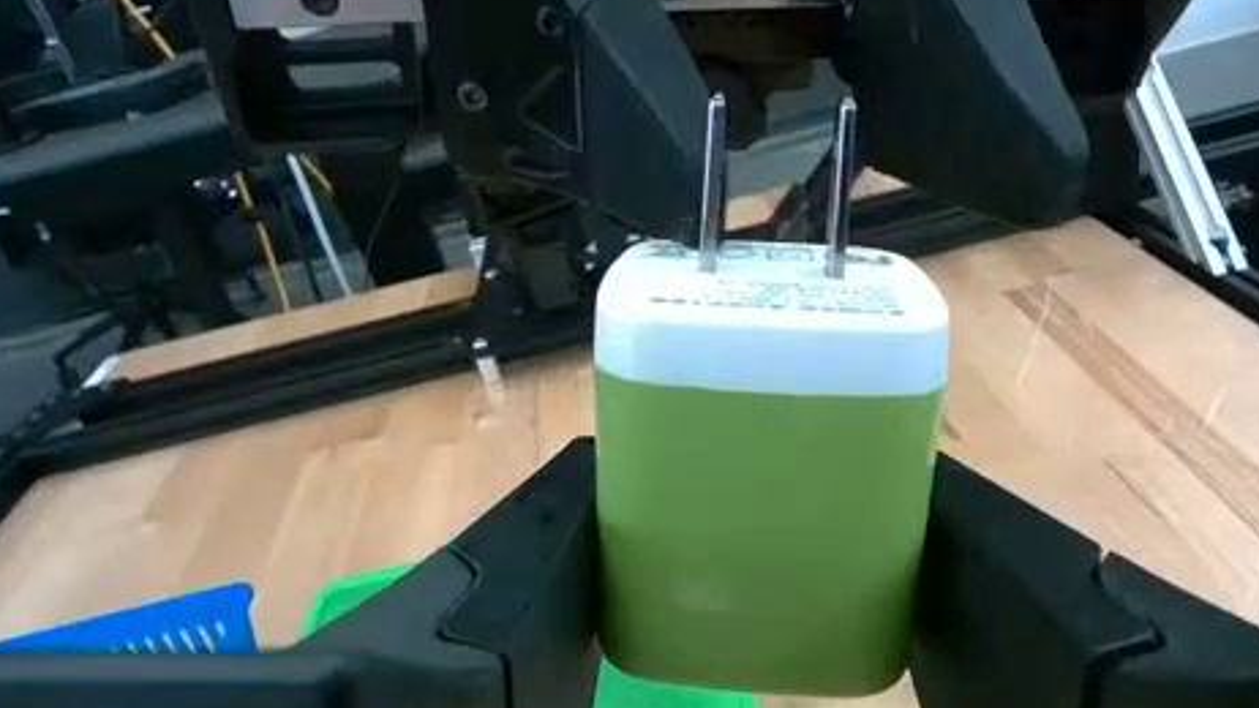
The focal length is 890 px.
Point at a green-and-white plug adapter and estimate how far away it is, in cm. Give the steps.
Position in the image: (767, 480)
Endpoints: (595, 398), (944, 398)
Span in the image = 944 - 595 = 349 px
Real span ≈ 3.1 cm
Distance = focal length · real span / span in the image = 890 · 3.1 / 349 = 7.9 cm
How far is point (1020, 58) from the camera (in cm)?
10.9
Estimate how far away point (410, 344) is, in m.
0.601
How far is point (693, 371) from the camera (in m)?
0.076
